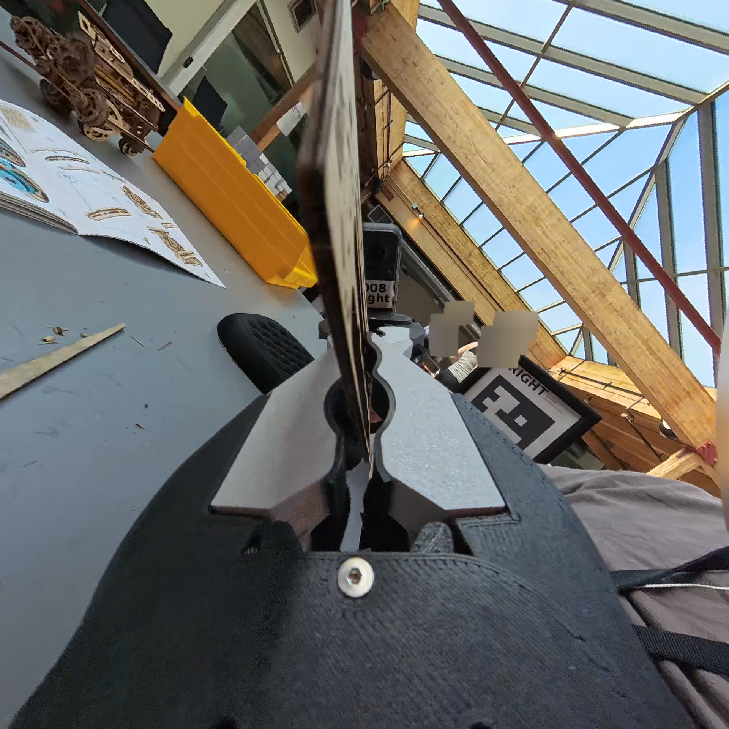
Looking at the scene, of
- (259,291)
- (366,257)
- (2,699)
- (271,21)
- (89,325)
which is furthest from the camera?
(271,21)

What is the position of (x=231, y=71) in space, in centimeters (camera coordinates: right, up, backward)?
(-186.8, 411.2, -429.3)

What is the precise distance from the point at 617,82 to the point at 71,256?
6424mm

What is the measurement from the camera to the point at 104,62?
0.985 ft

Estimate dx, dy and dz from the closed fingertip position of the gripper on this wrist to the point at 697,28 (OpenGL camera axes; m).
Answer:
(3.538, 3.556, -3.095)

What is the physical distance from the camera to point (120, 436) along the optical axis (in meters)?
0.131

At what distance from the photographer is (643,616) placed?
0.644ft

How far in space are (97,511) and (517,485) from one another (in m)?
0.134

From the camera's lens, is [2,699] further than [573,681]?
Yes

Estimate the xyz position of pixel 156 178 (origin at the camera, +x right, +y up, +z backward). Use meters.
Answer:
(-0.295, 0.264, -0.433)

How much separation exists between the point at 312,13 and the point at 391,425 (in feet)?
21.763

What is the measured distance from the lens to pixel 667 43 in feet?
11.394

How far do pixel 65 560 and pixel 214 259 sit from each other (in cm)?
36.6

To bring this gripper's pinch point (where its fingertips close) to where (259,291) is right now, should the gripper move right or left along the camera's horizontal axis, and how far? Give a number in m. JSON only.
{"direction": "left", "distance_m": 0.154}

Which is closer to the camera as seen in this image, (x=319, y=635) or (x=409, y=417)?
(x=319, y=635)

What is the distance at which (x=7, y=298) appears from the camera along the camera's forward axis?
0.132 m

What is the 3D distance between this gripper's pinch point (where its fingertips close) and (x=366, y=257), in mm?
157

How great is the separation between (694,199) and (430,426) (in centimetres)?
655.5

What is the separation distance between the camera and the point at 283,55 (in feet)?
14.512

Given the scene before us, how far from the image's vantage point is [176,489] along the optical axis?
0.069m

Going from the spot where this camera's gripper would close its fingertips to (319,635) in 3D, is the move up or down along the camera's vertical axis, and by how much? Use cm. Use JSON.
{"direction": "down", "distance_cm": 5.3}

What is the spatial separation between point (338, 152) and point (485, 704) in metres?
0.083

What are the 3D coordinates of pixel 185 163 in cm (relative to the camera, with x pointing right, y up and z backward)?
(-28.1, 31.6, -48.1)

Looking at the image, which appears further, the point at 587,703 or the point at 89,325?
the point at 89,325

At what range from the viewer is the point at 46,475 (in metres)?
0.101

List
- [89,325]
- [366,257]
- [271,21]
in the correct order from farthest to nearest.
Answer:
[271,21] > [366,257] > [89,325]

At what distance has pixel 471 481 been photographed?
0.070m
